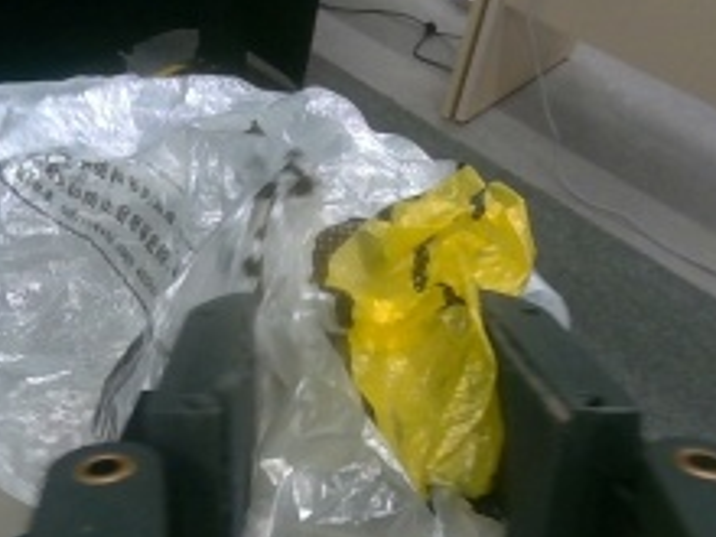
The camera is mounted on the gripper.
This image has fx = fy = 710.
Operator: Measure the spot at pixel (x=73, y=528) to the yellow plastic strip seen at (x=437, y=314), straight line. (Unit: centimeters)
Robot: 5.3 centimeters
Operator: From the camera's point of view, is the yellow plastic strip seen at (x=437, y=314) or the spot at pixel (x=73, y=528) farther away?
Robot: the yellow plastic strip seen at (x=437, y=314)
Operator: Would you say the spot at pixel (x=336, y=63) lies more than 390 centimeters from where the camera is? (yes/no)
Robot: no
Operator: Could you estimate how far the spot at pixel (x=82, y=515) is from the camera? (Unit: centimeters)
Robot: 5.9 centimeters
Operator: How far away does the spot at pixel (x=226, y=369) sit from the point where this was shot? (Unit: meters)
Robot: 0.080 meters
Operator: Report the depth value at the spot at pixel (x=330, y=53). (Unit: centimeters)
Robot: 198.0 centimeters
